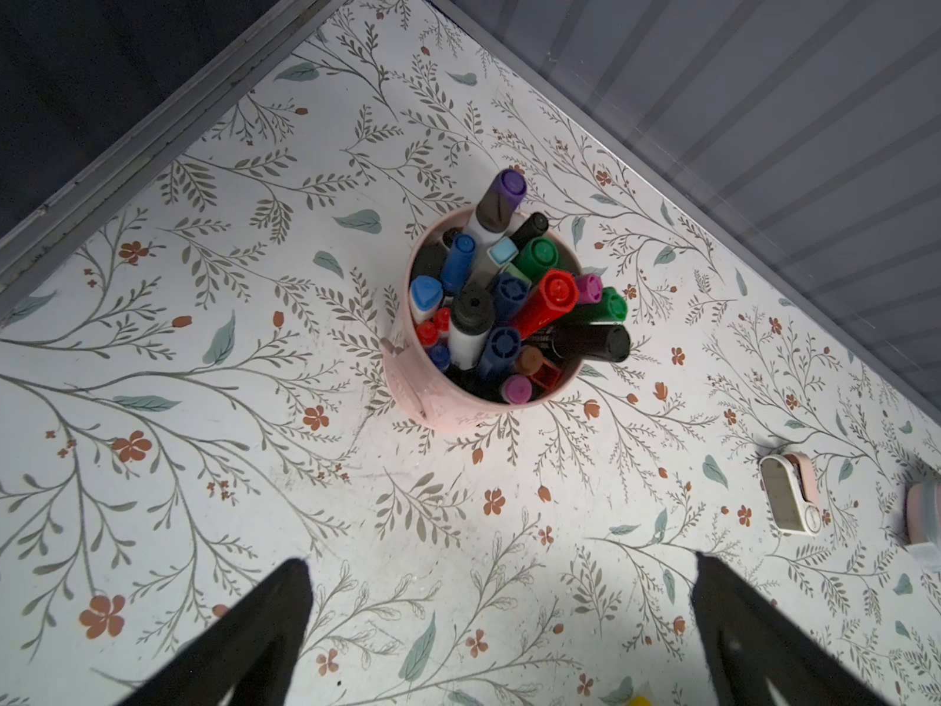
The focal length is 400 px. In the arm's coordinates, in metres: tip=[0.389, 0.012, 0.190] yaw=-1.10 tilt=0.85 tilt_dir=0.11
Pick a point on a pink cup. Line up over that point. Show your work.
Pink cup: at (411, 369)
Where the gripper would land: (396, 521)
Offset right in the image: about -0.012 m (measured parallel to the ground, though from here the point appears right of the landing spot)
Offset up in the image: about 0.066 m
Image right, in the arm's axes = (cos(yaw), sin(yaw)) = (cos(-1.10), sin(-1.10)) = (0.454, -0.891)
Image up, in the arm's axes = (-sin(yaw), cos(yaw)) = (0.891, 0.454)
Move = offset right * image right + offset up * image up = -0.012 * (0.454, -0.891) + 0.066 * (0.891, 0.454) = (0.053, 0.041) m
New position = tip + move = (0.389, 0.012) + (0.053, 0.041) = (0.442, 0.053) m
Distance to move = sqrt(0.053^2 + 0.041^2) = 0.067 m
Lined up already (within 0.02 m)? 0.067 >= 0.02, so no
